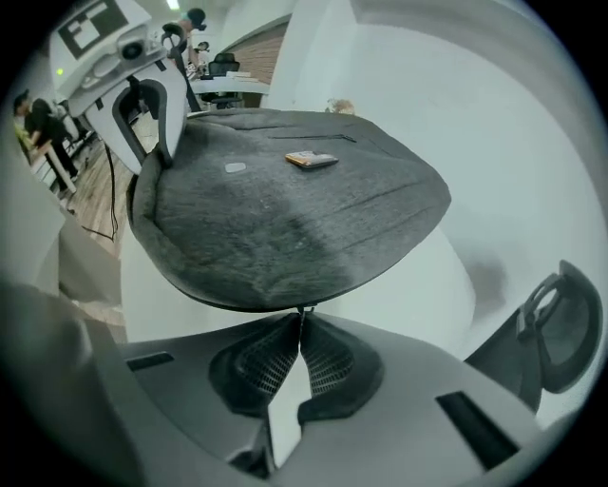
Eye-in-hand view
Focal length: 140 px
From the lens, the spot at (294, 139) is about 7.9 inches away.
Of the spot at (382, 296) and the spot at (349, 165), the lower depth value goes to the spot at (382, 296).
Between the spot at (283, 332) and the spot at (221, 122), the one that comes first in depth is the spot at (283, 332).
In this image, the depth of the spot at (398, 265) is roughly 7.3 inches.
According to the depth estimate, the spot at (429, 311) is 6.4 inches from the camera.
